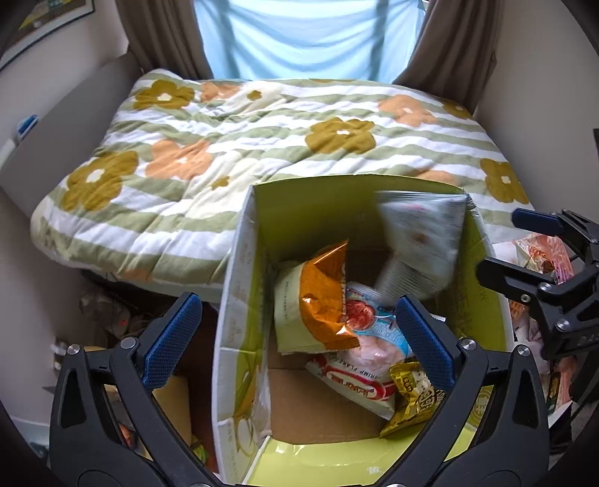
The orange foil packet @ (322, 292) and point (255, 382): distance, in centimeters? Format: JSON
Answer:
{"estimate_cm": 11.6}
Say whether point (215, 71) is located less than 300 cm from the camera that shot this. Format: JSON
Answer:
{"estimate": true}
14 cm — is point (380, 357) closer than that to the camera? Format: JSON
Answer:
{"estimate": false}
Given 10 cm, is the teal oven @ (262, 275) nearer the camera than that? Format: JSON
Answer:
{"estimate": null}
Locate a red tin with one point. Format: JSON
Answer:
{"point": null}
